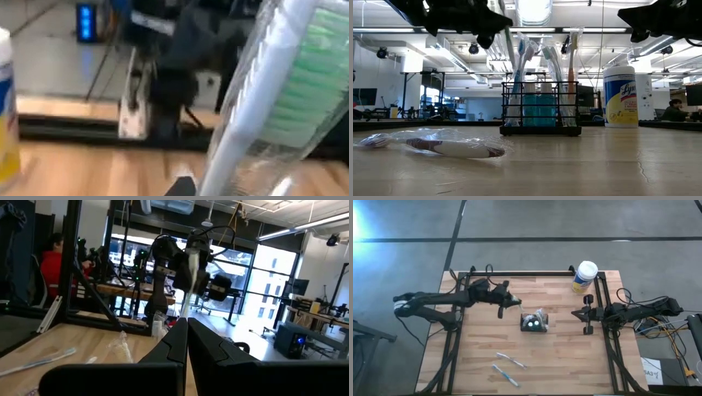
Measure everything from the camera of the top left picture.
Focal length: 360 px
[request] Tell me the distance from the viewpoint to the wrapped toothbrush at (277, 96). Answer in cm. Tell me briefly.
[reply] Relative to the camera, the wrapped toothbrush at (277, 96) sits at a depth of 7.2 cm.
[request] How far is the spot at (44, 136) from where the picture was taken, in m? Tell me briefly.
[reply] Along the camera's viewing axis, the spot at (44, 136) is 0.665 m out.
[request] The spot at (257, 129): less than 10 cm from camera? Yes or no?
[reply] yes
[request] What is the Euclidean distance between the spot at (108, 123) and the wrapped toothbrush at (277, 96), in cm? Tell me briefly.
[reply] The estimated distance from the wrapped toothbrush at (277, 96) to the spot at (108, 123) is 66.9 cm.
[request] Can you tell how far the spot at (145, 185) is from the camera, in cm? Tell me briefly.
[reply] Measured from the camera, the spot at (145, 185) is 56.4 cm away.
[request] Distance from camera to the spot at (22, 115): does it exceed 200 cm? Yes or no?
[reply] no
